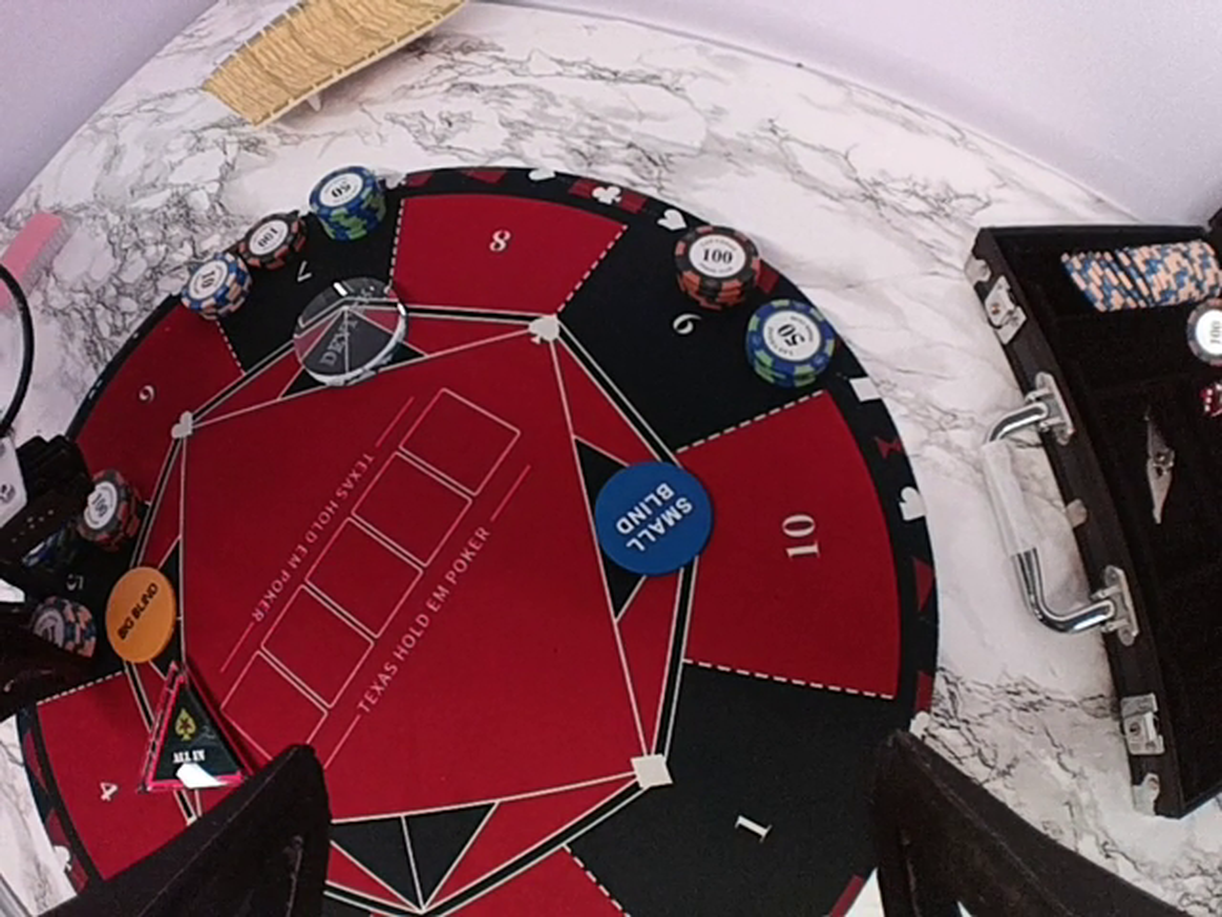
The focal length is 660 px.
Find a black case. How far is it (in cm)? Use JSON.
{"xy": [1127, 363], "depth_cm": 26.3}
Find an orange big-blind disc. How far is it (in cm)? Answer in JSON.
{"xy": [142, 610], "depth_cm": 26.7}
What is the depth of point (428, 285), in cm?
33.1
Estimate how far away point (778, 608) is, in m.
0.253
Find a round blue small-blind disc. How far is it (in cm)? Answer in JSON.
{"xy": [652, 511], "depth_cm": 27.0}
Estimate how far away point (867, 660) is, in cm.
24.1
